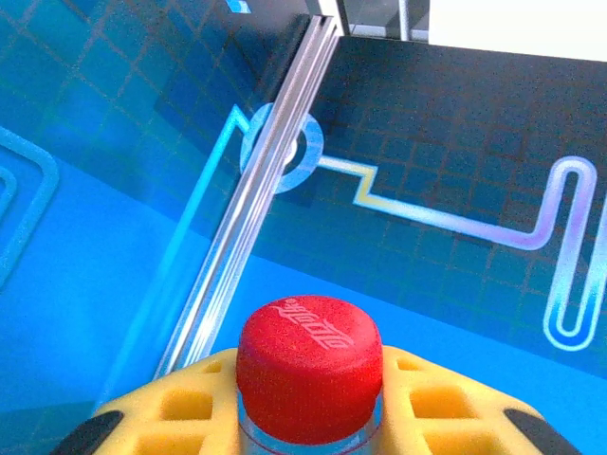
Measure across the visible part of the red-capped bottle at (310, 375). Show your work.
True size ≈ 2.8 cm
Edges: (236, 375), (381, 375)
Size in pixels = 381 - 236 = 145 px
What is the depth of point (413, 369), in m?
0.08
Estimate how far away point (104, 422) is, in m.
0.06
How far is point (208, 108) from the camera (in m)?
0.39
